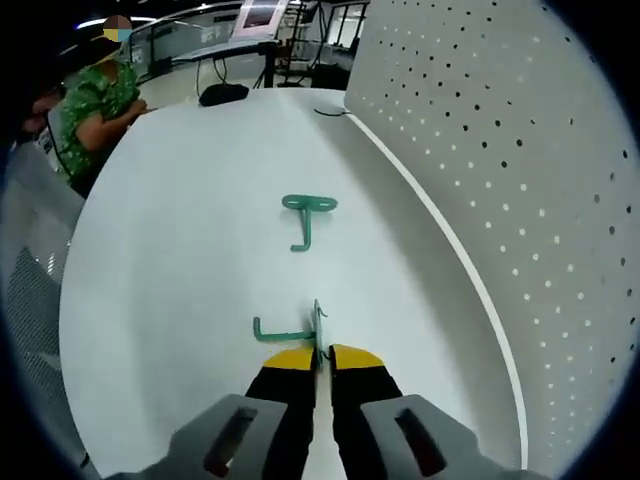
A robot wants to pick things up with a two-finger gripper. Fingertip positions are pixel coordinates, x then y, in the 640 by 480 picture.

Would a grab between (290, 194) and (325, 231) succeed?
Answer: Yes

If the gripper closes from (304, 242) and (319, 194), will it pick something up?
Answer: Yes

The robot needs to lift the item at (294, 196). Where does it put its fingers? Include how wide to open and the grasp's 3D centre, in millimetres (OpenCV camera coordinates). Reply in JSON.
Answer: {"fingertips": [[289, 186], [335, 244]], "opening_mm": 73, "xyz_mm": [-11, -29, 174]}

